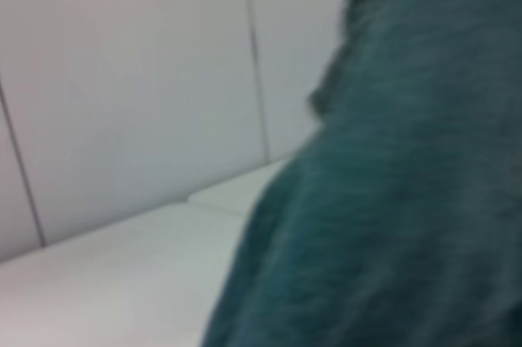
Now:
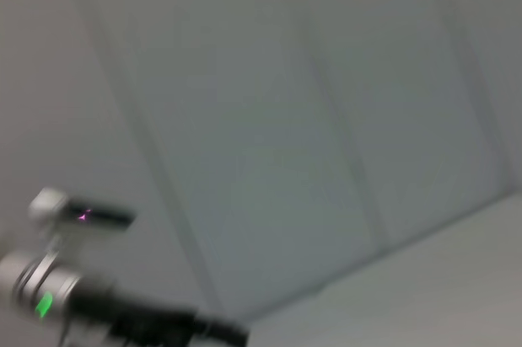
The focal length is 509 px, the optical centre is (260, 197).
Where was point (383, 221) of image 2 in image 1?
[279, 114]
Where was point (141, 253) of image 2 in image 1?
out of view
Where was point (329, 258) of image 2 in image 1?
[211, 147]
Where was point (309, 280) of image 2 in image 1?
[182, 171]
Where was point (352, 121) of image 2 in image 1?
out of view
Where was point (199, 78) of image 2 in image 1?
out of view
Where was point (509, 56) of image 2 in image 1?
out of view
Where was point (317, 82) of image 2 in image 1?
out of view
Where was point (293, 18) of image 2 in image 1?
out of view
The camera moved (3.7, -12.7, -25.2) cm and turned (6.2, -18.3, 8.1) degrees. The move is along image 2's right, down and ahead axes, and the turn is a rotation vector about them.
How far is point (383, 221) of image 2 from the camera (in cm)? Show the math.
Match in image 1: (279, 114)
Lens distortion: small
With the camera's turn undone = (279, 114) rotated by (-6.2, 18.3, -8.1) degrees = (439, 153)
Disparity in y = 153 − 221 = -68 px
Pixels from centre = 153 − 197 = -44 px
Depth = (focal length × move down − pixels from centre × move ahead) / disparity = (509 × (-12.7) − (-44) × (-25.2)) / (-68) = (-6464.3 − 1108.8) / (-68) = -7573.1 / (-68) = 111.4 cm
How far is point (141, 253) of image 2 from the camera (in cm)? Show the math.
Match in image 1: out of view, so can't triangulate
Depth by eye ≈ 92.0 cm
